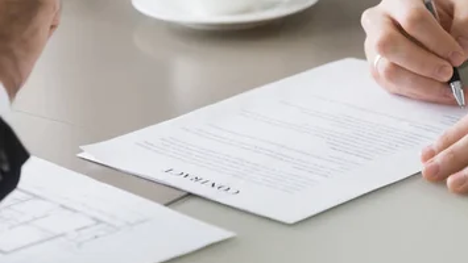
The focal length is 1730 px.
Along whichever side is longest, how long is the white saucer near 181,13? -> about 0.5 feet
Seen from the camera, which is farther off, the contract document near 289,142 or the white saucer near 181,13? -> the white saucer
